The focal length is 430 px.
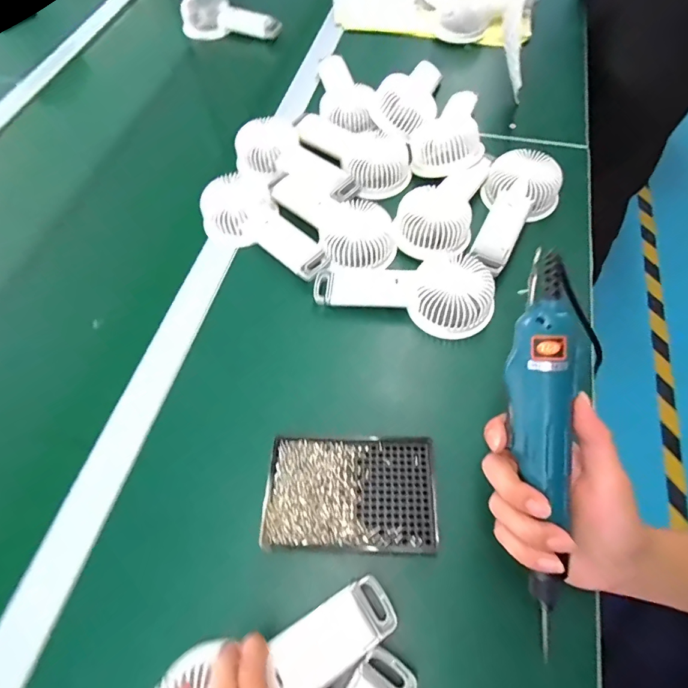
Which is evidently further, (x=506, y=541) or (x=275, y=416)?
(x=275, y=416)

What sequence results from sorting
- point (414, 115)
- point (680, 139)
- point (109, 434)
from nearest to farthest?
point (109, 434) → point (414, 115) → point (680, 139)

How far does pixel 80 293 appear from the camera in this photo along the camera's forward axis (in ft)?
1.491

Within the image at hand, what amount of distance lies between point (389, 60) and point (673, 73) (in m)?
0.469

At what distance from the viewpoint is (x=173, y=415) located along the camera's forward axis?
1.501 ft

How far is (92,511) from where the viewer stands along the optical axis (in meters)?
0.372

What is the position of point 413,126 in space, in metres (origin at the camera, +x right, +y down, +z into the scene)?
(0.088, -0.277, 0.535)

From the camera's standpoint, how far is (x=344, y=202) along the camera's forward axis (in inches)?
19.02

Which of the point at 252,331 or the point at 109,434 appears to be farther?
the point at 252,331

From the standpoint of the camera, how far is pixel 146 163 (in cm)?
60.5

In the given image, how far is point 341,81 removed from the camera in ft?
1.992

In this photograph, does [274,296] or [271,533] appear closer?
[271,533]

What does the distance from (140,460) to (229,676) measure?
21.6 cm

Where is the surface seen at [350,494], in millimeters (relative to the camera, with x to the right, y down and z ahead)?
(6, 124, 352)

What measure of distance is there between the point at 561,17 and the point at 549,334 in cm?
71.7

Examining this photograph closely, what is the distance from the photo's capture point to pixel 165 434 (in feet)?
1.455

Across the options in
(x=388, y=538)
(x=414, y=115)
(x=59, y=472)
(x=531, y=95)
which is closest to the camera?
(x=388, y=538)

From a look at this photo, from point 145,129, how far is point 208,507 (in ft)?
1.794

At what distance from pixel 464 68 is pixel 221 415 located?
0.636 meters

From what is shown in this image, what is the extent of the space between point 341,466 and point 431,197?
302 millimetres

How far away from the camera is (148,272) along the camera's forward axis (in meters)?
0.517

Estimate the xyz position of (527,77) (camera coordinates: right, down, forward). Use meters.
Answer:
(0.272, -0.396, 0.621)

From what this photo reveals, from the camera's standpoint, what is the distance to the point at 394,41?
27.90 inches
